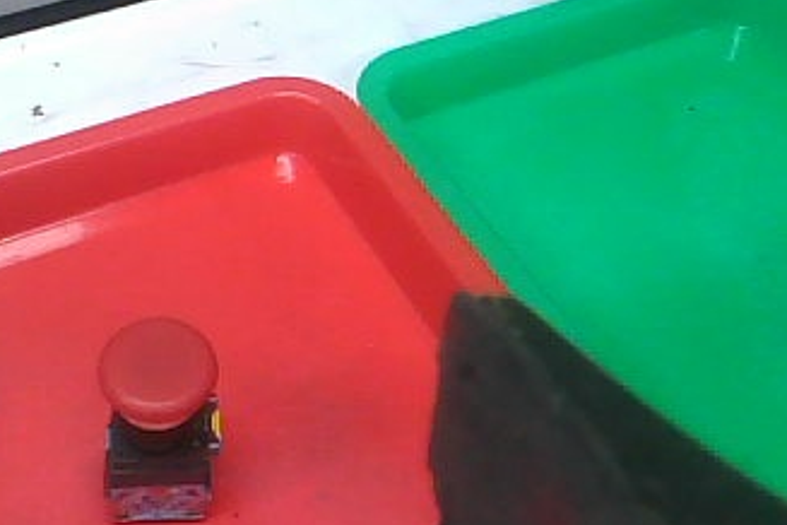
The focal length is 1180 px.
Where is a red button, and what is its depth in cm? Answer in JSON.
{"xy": [157, 369], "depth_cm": 37.5}
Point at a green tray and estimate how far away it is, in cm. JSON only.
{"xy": [687, 155], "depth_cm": 56.2}
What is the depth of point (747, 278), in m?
0.51
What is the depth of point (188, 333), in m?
0.39
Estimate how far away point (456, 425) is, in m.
0.11
